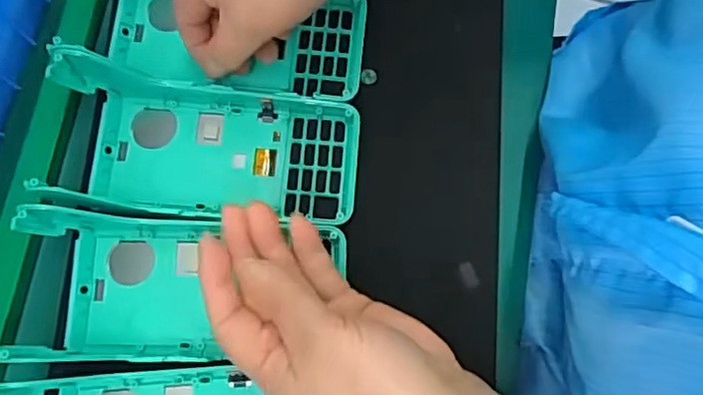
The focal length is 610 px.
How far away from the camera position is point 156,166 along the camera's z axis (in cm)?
36.5

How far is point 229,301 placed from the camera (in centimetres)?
28.9

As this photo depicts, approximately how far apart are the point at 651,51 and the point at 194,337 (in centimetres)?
27.5

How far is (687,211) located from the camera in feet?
0.69

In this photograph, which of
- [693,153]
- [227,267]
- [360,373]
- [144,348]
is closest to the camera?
[693,153]

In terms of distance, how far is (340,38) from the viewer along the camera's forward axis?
1.269 feet

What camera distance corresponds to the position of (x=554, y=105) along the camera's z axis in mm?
359

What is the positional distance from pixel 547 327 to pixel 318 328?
167mm

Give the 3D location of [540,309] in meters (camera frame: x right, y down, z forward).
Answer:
(0.115, 0.068, 0.371)

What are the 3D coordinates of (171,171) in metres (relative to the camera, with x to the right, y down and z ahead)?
(-0.107, -0.016, 0.365)

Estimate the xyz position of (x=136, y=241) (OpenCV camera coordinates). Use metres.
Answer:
(-0.125, 0.026, 0.356)

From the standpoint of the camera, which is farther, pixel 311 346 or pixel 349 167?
pixel 349 167

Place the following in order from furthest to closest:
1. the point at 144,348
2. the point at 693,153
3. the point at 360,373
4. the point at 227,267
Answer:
the point at 144,348 > the point at 227,267 > the point at 360,373 > the point at 693,153

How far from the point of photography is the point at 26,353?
1.011 feet

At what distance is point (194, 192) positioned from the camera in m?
0.36

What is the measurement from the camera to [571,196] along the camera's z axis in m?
0.26

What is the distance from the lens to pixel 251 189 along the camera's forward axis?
0.36 meters

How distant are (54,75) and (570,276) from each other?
287 mm

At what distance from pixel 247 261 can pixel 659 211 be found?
0.18 metres

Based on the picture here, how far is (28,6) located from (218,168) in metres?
0.15

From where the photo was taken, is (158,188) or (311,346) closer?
(311,346)

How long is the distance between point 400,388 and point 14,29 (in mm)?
300

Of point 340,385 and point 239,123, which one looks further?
point 239,123
